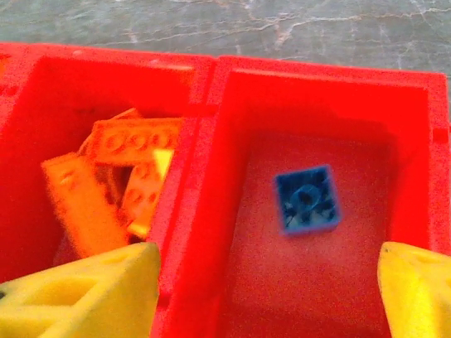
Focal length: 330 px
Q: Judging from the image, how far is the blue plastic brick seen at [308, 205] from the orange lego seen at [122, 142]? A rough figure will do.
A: 13 centimetres
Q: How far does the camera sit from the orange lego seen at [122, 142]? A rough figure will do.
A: 22 centimetres
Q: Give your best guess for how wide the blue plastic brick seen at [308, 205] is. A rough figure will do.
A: 3 centimetres
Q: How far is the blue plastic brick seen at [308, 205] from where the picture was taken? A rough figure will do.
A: 18 centimetres
